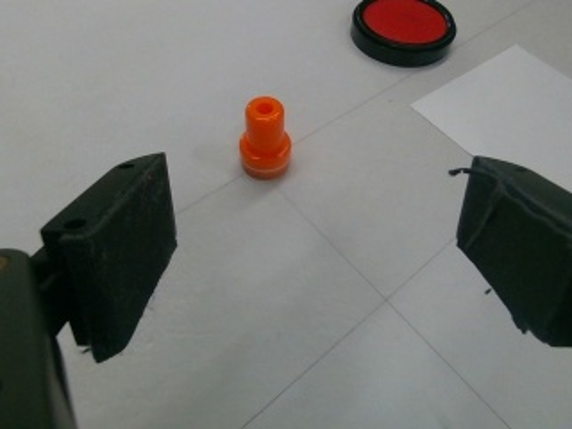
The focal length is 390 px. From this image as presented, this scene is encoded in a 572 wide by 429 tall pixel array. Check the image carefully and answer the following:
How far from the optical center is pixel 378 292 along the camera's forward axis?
0.17m

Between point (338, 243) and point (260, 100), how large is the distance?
0.07 m

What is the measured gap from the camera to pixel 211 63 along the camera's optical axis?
24.4 centimetres

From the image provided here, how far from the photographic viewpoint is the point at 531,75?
247mm

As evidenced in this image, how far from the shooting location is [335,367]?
0.15 meters

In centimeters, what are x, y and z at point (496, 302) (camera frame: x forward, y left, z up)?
(16.6, -9.1, -3.8)

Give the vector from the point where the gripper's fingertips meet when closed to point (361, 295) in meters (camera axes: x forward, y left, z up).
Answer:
(0.057, -0.026, -0.039)

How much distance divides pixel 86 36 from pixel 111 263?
0.789 feet

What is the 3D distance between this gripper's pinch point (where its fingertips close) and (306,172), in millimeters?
94

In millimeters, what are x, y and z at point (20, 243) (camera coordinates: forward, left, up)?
(172, 117, -13)

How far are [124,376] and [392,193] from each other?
5.62 inches

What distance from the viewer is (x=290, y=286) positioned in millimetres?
166

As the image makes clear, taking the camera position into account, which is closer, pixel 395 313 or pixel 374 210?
pixel 395 313

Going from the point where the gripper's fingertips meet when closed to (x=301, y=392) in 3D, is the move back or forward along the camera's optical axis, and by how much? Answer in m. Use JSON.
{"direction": "forward", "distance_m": 0.036}

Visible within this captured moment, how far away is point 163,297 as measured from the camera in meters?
0.16

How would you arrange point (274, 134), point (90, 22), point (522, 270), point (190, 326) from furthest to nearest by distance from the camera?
point (90, 22)
point (274, 134)
point (190, 326)
point (522, 270)

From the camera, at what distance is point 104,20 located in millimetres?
266

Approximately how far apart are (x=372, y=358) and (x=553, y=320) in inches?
3.46

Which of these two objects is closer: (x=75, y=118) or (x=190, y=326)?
(x=190, y=326)

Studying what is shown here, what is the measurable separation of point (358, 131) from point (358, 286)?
9.3 centimetres

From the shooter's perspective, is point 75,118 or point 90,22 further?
point 90,22

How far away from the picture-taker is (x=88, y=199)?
0.267ft

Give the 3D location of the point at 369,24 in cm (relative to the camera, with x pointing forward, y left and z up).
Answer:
(25.1, -5.4, 12.4)

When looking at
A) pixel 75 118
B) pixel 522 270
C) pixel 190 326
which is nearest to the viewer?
pixel 522 270

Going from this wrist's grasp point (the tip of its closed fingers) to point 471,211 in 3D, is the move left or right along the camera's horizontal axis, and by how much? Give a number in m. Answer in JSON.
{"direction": "right", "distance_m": 0.040}

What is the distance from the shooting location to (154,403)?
5.51 inches
